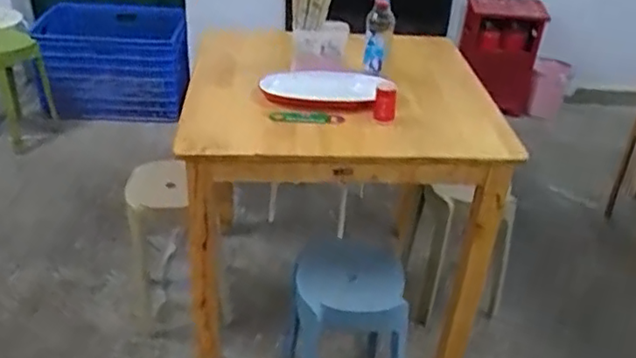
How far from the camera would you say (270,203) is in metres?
2.332

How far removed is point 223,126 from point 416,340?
806 millimetres

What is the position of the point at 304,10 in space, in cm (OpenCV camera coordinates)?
(-3.2, -41.0, 155.1)

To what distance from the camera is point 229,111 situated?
158.5 cm

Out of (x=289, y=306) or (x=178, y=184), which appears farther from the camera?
(x=289, y=306)

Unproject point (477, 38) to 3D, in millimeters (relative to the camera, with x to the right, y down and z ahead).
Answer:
(703, -622, 2820)

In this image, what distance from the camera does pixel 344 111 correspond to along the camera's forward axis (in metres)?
1.490

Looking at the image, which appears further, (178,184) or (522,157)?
(178,184)

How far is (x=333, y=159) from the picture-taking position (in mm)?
1354

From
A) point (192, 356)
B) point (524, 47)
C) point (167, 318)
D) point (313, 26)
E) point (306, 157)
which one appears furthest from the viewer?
point (524, 47)

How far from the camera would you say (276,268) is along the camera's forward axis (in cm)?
209.1

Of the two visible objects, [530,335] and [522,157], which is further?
[530,335]

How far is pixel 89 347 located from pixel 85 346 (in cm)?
1.4

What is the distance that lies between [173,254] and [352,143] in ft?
3.099

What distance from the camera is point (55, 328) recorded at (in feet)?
6.065

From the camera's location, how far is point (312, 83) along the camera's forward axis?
1541 millimetres

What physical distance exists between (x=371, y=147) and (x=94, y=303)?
1119mm

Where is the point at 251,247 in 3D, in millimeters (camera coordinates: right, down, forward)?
(-225, 231, 2166)

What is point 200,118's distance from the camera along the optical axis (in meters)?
1.603

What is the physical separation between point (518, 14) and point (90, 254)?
1976mm

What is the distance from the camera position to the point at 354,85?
152.5 centimetres

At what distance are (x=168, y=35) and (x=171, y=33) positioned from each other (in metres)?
0.014

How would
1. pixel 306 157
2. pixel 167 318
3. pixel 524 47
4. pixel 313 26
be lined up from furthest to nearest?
pixel 524 47 → pixel 167 318 → pixel 313 26 → pixel 306 157
